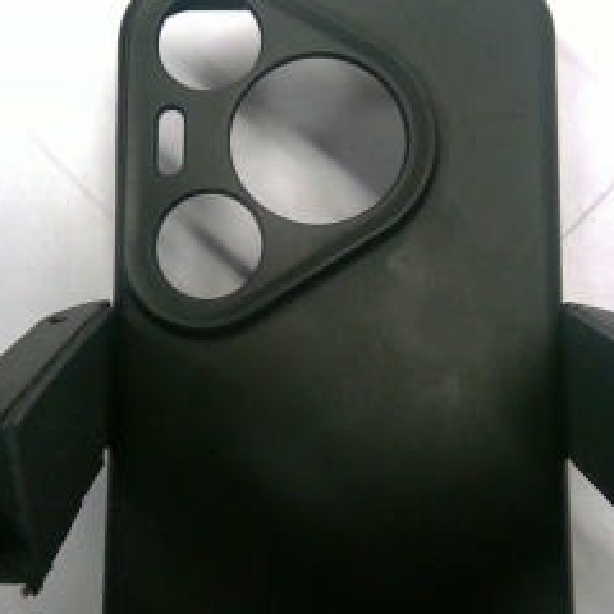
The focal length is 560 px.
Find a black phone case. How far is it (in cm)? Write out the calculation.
Location: (338, 451)
Edges: (116, 307), (558, 307)
Size in the image = 558 - 116 = 442 px
Real size: about 6.7 cm
Depth = focal length * real size / size in the image = 560 * 6.7 / 442 = 8.5 cm
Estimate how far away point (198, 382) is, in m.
0.084
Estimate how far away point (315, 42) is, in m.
0.086
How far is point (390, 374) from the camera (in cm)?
8.3
